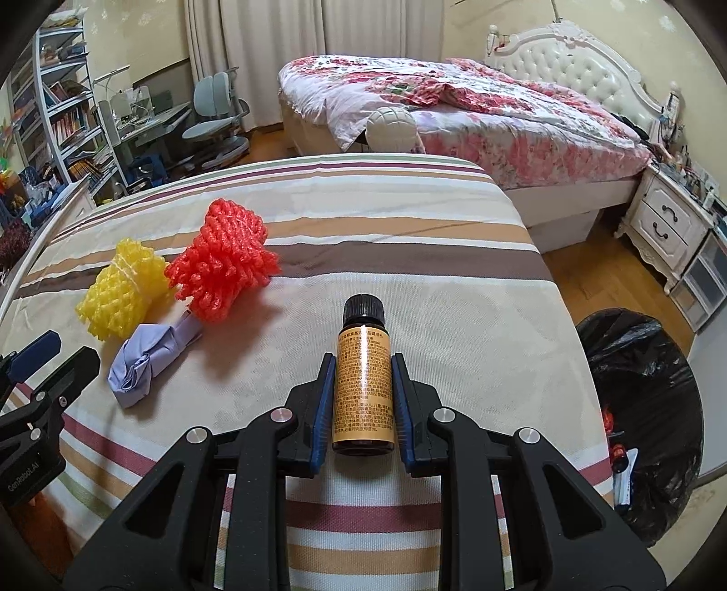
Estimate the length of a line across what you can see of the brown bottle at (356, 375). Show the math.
Real size ≈ 2.1 cm
Endpoints: (336, 375), (390, 375)
Apparent size = 390 − 336 = 54 px
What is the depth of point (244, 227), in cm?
13.4
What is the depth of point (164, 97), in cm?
155.4
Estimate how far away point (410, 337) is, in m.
0.136
